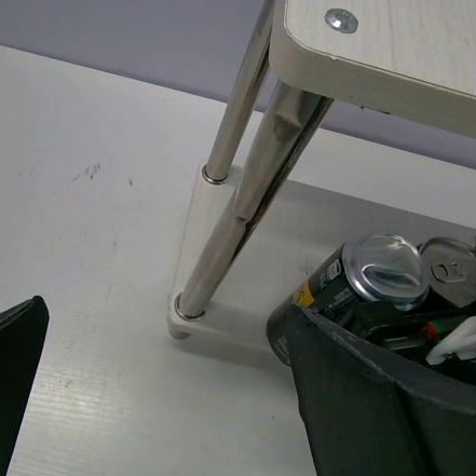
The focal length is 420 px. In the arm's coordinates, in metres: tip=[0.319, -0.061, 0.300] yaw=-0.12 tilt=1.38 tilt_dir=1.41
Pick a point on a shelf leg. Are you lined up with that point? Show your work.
Shelf leg: at (295, 113)
Where the gripper would land if lowered straight down: (118, 421)
Gap right in the picture: about 0.046 m
Gap up in the picture: about 0.077 m
Picture right, in the arm's axes = (cos(yaw), sin(yaw)) = (cos(-0.12), sin(-0.12)) = (0.993, -0.120)
Picture up, in the arm's axes = (-sin(yaw), cos(yaw)) = (0.120, 0.993)
Move = gap right * picture right + gap up * picture up = 0.046 * (0.993, -0.120) + 0.077 * (0.120, 0.993) = (0.055, 0.071) m
New position = tip + move = (0.319, -0.061) + (0.055, 0.071) = (0.374, 0.010) m
Length of the move = sqrt(0.055^2 + 0.071^2) = 0.090 m
Lined up (within 0.02 m)? 0.090 >= 0.02, so no
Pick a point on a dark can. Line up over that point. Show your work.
Dark can: at (376, 267)
Where the gripper would land if lowered straight down: (118, 421)
Gap right in the picture: about 0.138 m
Gap up in the picture: about 0.065 m
Picture right, in the arm's axes = (cos(yaw), sin(yaw)) = (cos(-0.12), sin(-0.12)) = (0.993, -0.120)
Picture up, in the arm's axes = (-sin(yaw), cos(yaw)) = (0.120, 0.993)
Move = gap right * picture right + gap up * picture up = 0.138 * (0.993, -0.120) + 0.065 * (0.120, 0.993) = (0.145, 0.048) m
New position = tip + move = (0.319, -0.061) + (0.145, 0.048) = (0.464, -0.013) m
Length of the move = sqrt(0.145^2 + 0.048^2) = 0.153 m
Lined up before the move (within 0.02 m)? 0.153 >= 0.02, so no
